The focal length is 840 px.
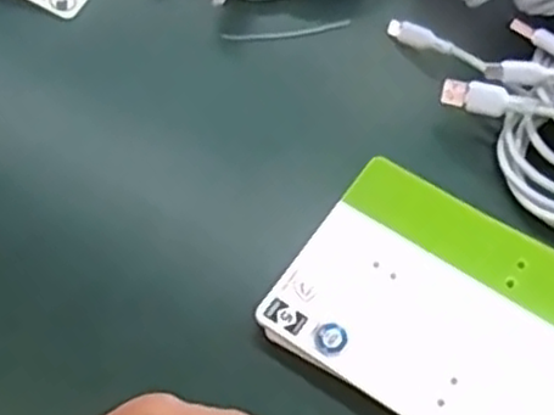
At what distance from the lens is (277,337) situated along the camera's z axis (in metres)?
0.361

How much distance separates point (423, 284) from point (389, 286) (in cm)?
1.5

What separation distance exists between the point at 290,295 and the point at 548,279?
6.42 inches

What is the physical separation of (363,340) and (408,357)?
0.78 inches

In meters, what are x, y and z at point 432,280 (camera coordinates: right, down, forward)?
(0.068, 0.032, 0.368)

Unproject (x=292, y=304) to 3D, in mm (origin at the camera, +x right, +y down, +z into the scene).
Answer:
(7, 41, 361)

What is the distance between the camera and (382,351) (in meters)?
0.354

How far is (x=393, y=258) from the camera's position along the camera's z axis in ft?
1.223

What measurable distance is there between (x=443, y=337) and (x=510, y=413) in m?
0.040

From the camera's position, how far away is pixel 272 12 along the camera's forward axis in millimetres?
453

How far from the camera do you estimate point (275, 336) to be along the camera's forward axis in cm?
36.1

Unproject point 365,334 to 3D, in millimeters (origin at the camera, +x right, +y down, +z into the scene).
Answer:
(37, 53, 356)

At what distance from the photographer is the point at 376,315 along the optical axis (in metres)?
0.360

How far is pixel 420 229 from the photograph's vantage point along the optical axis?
403 mm

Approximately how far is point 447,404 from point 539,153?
0.423ft

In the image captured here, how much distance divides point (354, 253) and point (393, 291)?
24 mm

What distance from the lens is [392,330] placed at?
35.8 centimetres

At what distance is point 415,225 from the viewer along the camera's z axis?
40.2 cm
